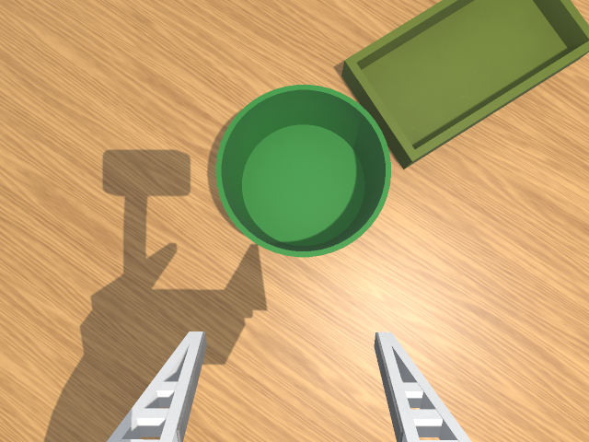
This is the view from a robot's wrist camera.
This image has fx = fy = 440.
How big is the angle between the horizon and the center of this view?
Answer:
84°
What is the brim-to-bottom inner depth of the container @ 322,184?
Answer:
64 millimeters
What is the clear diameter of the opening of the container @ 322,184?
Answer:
124 millimeters
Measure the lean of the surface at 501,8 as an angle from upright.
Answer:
90°
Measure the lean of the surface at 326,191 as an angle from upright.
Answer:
90°
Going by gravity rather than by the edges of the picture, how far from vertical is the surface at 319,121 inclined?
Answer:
10°
